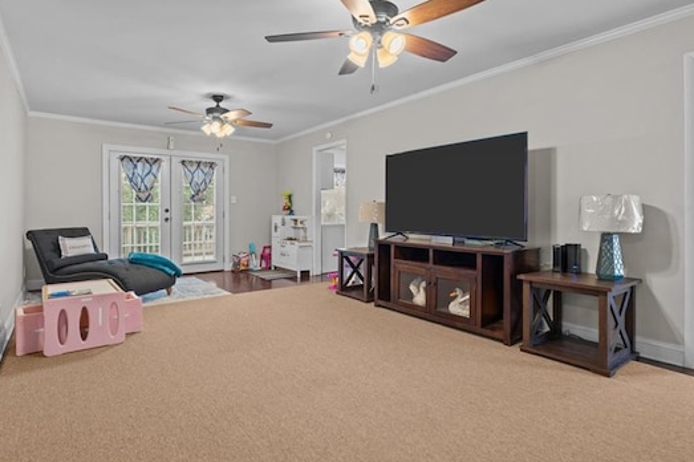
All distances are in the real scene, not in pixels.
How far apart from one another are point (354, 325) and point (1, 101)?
3.48 meters

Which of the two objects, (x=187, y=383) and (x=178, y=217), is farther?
(x=178, y=217)

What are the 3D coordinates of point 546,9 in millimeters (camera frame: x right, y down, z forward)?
(1368, -1528, 2822)

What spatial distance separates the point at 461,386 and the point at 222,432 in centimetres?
143

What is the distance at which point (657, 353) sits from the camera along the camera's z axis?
3.13 metres

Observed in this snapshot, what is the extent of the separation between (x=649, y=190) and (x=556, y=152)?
76 cm

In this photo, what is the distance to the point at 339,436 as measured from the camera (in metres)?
2.01

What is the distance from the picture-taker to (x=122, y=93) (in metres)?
4.58

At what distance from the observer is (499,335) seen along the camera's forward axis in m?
3.47

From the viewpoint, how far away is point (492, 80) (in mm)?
4049

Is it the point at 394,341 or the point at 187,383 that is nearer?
the point at 187,383

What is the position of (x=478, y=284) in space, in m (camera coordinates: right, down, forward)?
(1.12, 0.45, 3.61)

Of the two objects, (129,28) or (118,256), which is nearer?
(129,28)

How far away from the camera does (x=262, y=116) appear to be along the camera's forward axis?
5831 mm

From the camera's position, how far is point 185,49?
3.36m

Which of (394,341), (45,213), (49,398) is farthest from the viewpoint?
(45,213)

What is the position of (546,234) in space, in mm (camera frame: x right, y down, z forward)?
(1757, 22, 3729)

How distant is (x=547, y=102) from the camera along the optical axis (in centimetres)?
365

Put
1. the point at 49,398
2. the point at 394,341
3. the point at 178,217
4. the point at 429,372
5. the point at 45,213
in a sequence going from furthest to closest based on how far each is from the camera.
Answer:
the point at 178,217 → the point at 45,213 → the point at 394,341 → the point at 429,372 → the point at 49,398

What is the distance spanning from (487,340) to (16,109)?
5145 millimetres

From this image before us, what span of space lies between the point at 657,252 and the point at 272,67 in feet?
11.5

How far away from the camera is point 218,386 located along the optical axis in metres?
2.52

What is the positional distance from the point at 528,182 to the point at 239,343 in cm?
289
